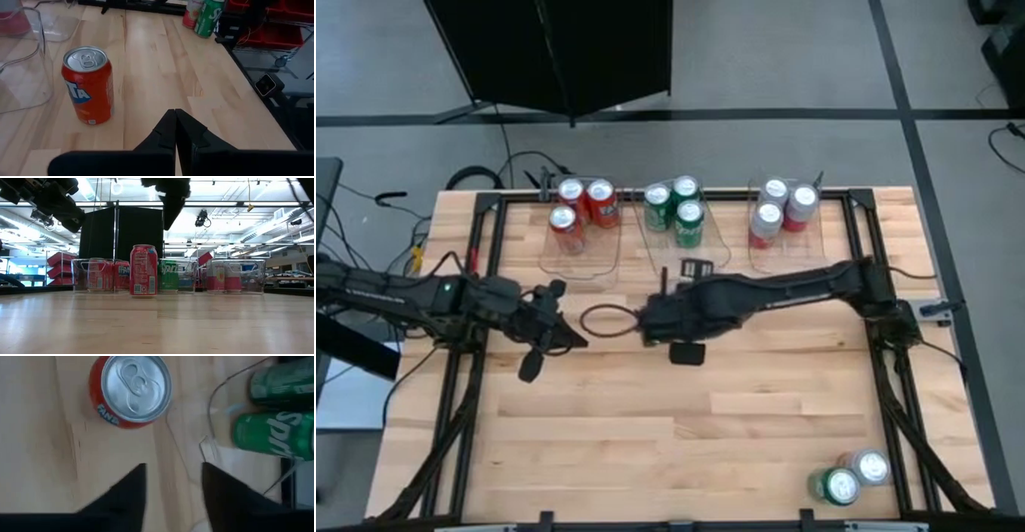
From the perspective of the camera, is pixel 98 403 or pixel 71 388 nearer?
pixel 98 403

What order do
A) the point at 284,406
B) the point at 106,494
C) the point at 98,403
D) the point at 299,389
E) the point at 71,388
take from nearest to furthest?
the point at 106,494 → the point at 98,403 → the point at 71,388 → the point at 299,389 → the point at 284,406

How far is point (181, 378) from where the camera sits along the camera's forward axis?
0.967 feet

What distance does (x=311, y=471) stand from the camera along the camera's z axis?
45.3 centimetres

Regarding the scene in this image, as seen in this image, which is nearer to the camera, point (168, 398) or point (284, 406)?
point (168, 398)

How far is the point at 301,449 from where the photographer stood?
24.8 cm

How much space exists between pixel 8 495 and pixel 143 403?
0.627 feet

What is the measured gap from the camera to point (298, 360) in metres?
0.282

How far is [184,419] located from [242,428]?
0.306 ft

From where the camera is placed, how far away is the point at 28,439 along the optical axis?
0.218 meters

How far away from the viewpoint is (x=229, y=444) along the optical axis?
0.349 metres

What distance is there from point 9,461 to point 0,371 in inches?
3.79

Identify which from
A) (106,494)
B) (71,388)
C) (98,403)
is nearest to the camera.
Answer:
(106,494)

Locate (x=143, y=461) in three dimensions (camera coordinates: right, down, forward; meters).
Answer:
(-0.020, 0.025, 0.282)

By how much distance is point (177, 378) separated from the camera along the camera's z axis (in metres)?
0.292

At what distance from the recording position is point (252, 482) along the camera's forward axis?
15.16 inches

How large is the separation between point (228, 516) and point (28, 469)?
0.228 meters

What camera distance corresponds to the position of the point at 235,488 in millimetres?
74

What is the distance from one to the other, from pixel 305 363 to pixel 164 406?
0.237 metres

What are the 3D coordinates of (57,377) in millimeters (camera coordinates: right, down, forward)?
(-116, -77, 223)

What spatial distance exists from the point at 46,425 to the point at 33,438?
2.0 centimetres

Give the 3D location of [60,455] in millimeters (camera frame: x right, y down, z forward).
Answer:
(-116, 14, 234)

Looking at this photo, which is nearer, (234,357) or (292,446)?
(292,446)
